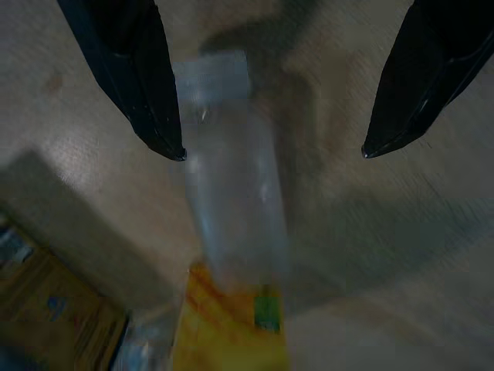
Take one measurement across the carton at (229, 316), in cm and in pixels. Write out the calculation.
Real span ≈ 6.4 cm
Edges: (180, 316), (282, 316)
Span in the image = 282 − 180 = 102 px
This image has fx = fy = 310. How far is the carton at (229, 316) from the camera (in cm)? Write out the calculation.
Distance from the camera = focal length × real span ÷ span in the image = 310 × 6.4 ÷ 102 = 19.5 cm
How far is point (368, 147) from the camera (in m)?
0.107
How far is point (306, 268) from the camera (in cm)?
23.1
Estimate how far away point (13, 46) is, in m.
0.158
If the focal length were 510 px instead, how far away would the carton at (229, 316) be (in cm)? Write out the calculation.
Distance from the camera = focal length × real span ÷ span in the image = 510 × 6.4 ÷ 102 = 32.0 cm
